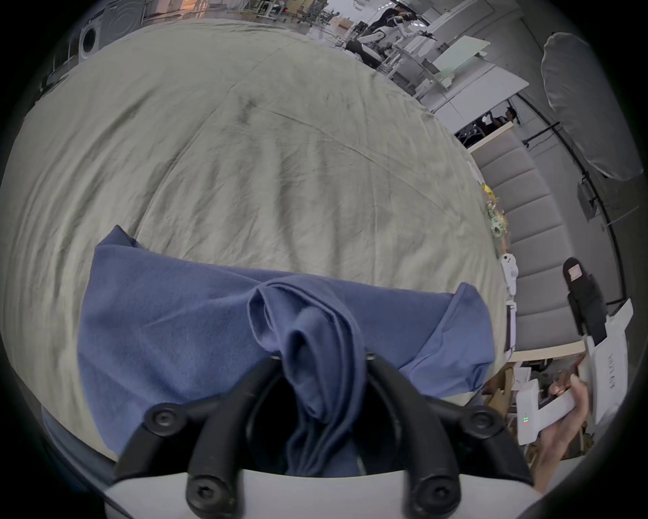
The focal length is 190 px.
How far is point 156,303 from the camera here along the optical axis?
0.282ft

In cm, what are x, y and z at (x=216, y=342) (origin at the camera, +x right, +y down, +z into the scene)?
(-6.4, 4.9, 9.6)

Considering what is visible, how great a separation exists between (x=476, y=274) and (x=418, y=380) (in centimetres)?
30.9

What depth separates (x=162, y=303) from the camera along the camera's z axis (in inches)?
3.46

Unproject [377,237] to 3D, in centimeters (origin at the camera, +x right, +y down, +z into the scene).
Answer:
(5.4, -2.3, 19.0)

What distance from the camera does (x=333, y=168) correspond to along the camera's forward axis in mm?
187

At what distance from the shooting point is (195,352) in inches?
3.47

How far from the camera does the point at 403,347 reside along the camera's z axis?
0.15 m

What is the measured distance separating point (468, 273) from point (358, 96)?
0.41m

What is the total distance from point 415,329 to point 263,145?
0.729 ft

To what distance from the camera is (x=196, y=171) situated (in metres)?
0.12

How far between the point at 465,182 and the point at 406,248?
0.51 m

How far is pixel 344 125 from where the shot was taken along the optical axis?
0.23 m

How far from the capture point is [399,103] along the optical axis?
16.89 inches

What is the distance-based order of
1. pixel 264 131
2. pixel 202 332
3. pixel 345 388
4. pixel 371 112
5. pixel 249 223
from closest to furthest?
pixel 345 388, pixel 202 332, pixel 249 223, pixel 264 131, pixel 371 112

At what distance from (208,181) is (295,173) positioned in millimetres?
76

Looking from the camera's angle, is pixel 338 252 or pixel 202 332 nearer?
pixel 202 332

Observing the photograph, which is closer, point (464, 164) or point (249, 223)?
point (249, 223)

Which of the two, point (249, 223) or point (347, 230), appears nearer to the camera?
point (249, 223)

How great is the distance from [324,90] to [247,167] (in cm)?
23.6

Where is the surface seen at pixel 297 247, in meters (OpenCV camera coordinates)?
(-0.020, -0.010, 0.146)

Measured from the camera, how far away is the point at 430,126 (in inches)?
20.17

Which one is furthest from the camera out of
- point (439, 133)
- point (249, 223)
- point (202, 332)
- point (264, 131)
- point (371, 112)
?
point (439, 133)
